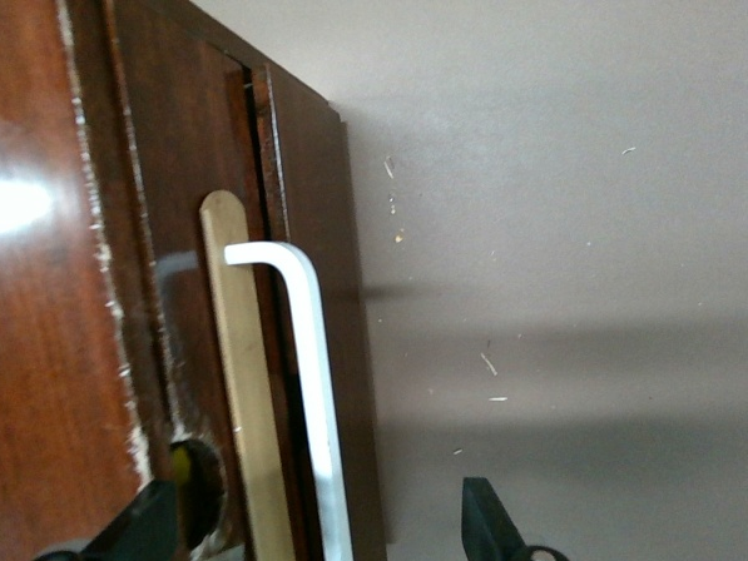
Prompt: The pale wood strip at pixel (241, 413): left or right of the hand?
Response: Left.

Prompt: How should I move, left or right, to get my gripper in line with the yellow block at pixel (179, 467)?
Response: Left.

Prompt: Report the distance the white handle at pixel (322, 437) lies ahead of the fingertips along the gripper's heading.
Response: 15 millimeters.

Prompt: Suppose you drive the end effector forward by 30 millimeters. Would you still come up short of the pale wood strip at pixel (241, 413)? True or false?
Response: False.

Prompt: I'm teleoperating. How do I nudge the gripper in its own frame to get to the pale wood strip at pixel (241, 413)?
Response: Left 30 millimeters; up 21 millimeters; forward 16 millimeters.

